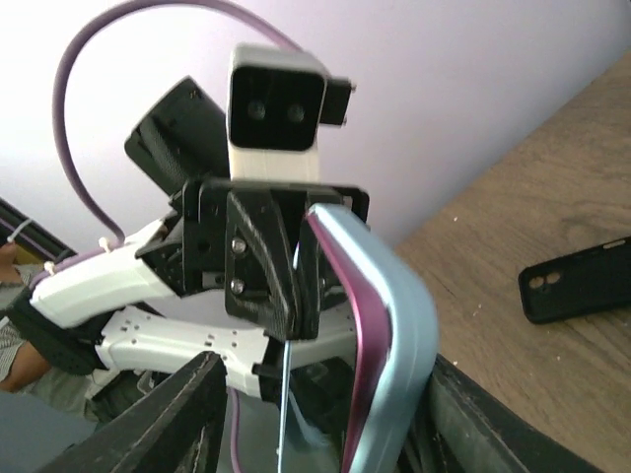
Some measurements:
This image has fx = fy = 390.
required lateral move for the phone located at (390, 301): right
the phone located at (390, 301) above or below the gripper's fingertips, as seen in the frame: above
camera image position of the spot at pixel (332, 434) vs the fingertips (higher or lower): lower
